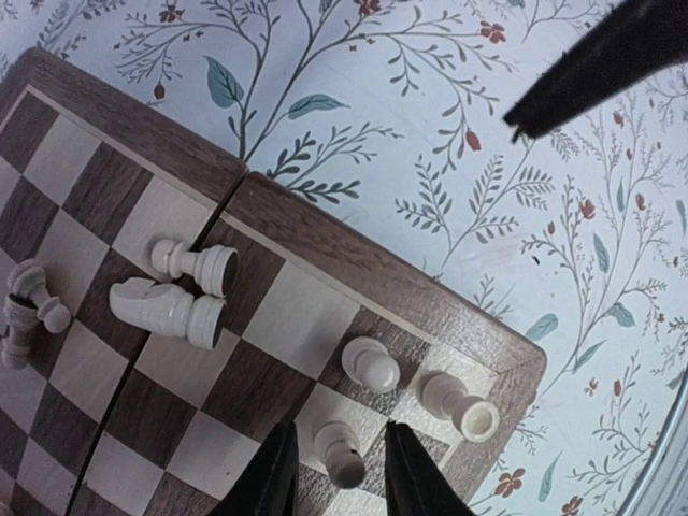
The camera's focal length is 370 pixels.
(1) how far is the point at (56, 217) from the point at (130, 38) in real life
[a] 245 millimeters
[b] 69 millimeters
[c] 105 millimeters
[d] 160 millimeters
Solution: c
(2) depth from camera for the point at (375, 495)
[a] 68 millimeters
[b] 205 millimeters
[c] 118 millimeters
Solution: c
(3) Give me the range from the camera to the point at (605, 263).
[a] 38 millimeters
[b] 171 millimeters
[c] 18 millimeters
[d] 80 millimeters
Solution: b
